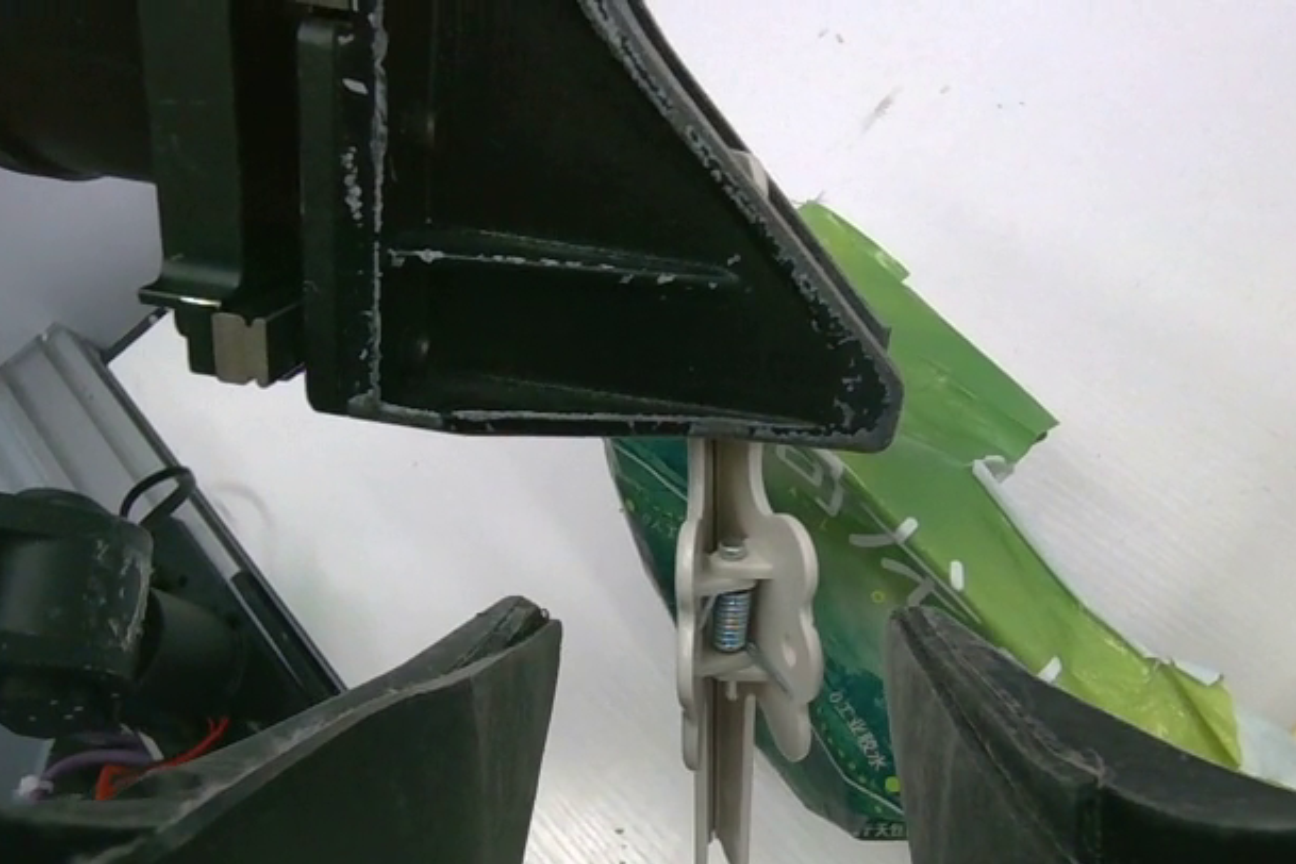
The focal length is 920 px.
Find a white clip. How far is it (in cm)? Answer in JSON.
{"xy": [748, 569], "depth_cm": 14.7}
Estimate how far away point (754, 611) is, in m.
0.150
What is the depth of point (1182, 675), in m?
0.213
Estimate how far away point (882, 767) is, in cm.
27.2
